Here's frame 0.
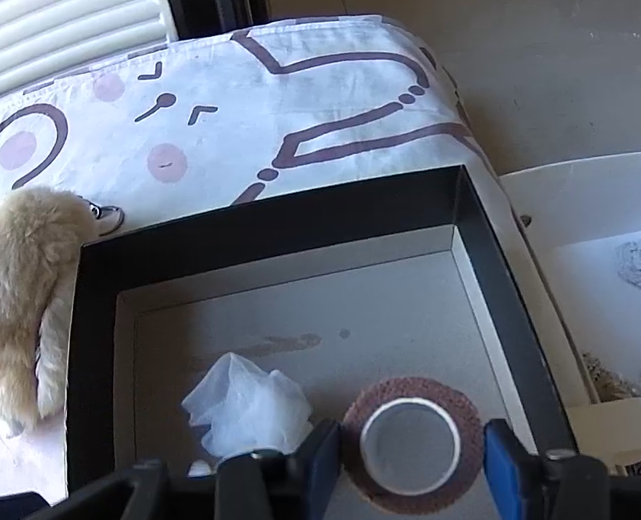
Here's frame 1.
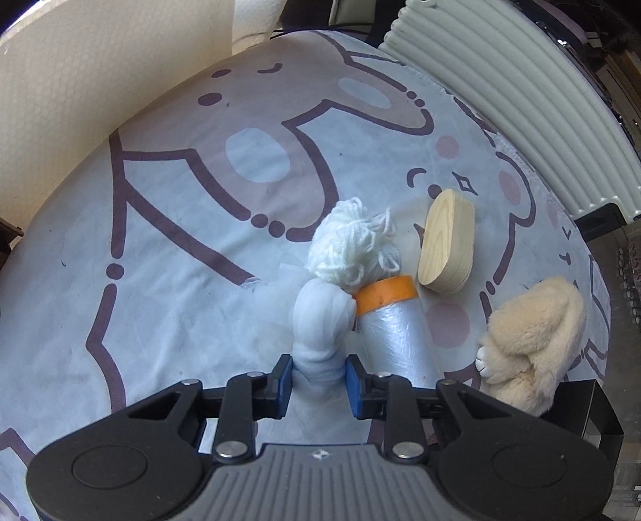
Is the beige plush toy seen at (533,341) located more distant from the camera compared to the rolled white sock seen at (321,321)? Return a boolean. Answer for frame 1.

True

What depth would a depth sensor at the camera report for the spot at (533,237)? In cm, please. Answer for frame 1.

Roughly 31.6 centimeters

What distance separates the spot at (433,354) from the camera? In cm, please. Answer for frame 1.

Roughly 18.4 centimeters

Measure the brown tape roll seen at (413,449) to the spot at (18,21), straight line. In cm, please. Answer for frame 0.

Roughly 52.4 centimeters

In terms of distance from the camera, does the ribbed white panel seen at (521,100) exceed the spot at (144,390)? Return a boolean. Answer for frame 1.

True

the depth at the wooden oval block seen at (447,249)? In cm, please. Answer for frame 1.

Roughly 20.8 centimeters

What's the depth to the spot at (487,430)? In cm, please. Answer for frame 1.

Roughly 6.2 centimeters

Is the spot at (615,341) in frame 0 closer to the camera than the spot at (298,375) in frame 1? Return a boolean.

False

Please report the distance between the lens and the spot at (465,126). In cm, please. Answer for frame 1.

Roughly 31.9 centimeters

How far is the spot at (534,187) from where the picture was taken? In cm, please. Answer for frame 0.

Roughly 43.7 centimeters

